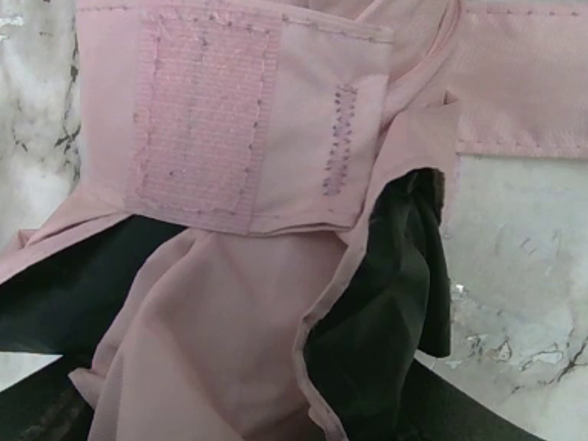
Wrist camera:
Question: What depth would a depth sensor at the camera report for the point at column 519, row 180 (cm)? Digits only.
Answer: 14.3

Question: Checking: how far is the long pink strap at column 571, row 97 from my camera right now (cm)? Digits only.
Answer: 13.4

Question: What's the distance to the pale pink umbrella at column 232, row 91 from the camera position (cm)? Digits only.
Answer: 8.6

Question: What distance separates the point at column 49, row 349 from the pale pink umbrella at column 232, row 91 (cm)? Digits only.
Answer: 5.1

Question: i need the depth for the point at column 49, row 349
Use cm. Digits only.
Answer: 10.3

Question: Estimate the camera's range to the point at column 212, row 257. Use cm. Digits only.
Answer: 8.5

Question: Determine whether the point at column 504, row 246 is positioned at a distance of less than 8 cm from the camera. Answer yes or no.
Answer: no

